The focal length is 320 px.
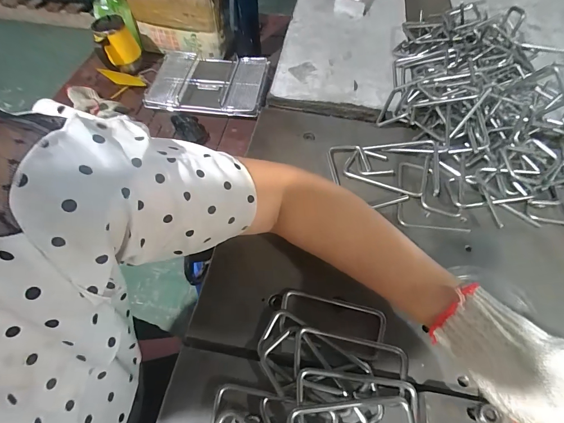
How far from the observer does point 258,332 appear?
0.321 meters

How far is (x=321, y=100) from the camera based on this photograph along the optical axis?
52.1cm

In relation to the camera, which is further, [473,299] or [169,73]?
[169,73]

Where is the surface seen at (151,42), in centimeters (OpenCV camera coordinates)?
(-42.2, -54.7, 103.9)

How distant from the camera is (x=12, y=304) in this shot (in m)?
0.186

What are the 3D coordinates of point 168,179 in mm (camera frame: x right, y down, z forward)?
(-88, -25, 250)

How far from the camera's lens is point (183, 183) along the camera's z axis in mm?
261

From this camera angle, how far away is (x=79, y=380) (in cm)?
25.0

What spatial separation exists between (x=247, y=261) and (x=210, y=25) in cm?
86.3

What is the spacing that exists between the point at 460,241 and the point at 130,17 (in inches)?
44.59

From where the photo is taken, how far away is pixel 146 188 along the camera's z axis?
233 mm

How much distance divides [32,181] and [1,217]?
0.026m

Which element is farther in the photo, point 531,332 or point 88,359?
point 88,359

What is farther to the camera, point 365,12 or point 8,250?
point 365,12

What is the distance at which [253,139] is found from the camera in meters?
0.499

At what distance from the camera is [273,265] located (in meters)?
0.366

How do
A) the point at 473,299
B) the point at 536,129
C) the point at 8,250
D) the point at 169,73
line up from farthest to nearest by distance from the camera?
the point at 169,73 → the point at 536,129 → the point at 473,299 → the point at 8,250

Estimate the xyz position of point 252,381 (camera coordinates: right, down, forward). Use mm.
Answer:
(-27, 156, 295)

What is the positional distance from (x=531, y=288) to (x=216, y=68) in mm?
947

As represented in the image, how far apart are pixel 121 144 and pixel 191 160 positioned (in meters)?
0.059

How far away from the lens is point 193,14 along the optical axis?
934 millimetres

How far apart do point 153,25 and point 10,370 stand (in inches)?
41.83

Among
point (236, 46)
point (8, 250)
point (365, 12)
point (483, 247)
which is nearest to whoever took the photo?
point (8, 250)
